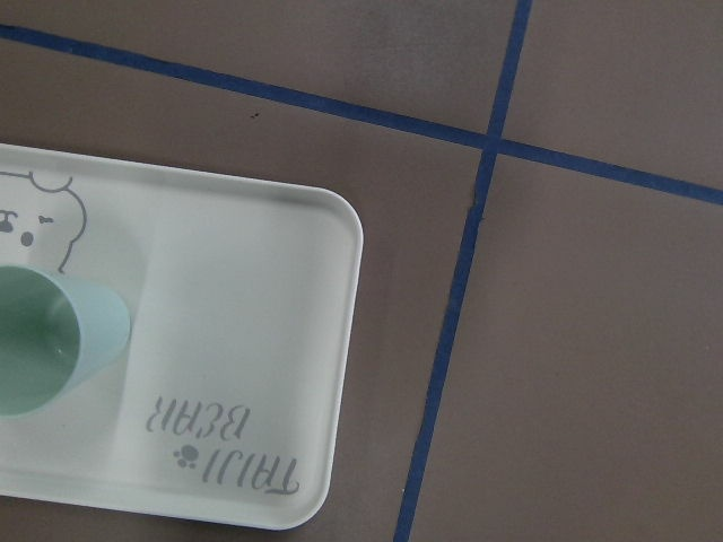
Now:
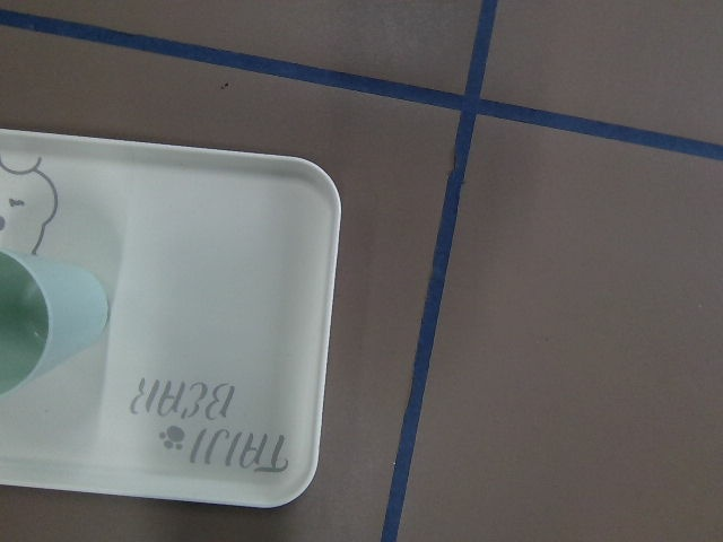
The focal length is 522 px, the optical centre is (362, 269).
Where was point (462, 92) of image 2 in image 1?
[484, 131]
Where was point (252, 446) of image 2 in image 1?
[264, 468]
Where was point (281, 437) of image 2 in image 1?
[294, 460]
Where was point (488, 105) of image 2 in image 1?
[509, 145]
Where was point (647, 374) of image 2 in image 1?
[653, 412]
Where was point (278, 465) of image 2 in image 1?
[289, 488]
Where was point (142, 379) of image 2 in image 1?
[160, 398]
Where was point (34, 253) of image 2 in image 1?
[61, 270]
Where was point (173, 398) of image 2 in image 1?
[189, 417]
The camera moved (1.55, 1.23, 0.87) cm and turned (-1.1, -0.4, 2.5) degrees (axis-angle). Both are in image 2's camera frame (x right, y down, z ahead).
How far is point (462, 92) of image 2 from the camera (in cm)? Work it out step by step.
Same point in image 1: (484, 131)
Lens distortion: small
Without the rotation = (484, 131) rotated by (1.1, 0.4, -2.5) degrees = (482, 115)
Disparity in y = 115 − 92 = 23 px
Pixels from centre = 115 − 269 = -154 px
Depth = (focal length × move down − pixels from centre × move ahead) / disparity = (522 × 1.23 − (-154) × 0.87) / 23 = (642.06 − (-133.98)) / 23 = 776.04 / 23 = 33.7 cm
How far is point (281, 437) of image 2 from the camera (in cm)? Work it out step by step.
Same point in image 1: (294, 460)
Lens distortion: small
Without the rotation = (294, 460) rotated by (1.1, 0.4, -2.5) degrees = (306, 451)
Disparity in x = 306 − 281 = 25 px
Pixels from centre = 306 − 362 = -56 px
Depth = (focal length × move right − pixels from centre × move ahead) / disparity = (522 × 1.55 − (-56) × 0.87) / 25 = (809.1 − (-48.72)) / 25 = 857.82 / 25 = 34.3 cm
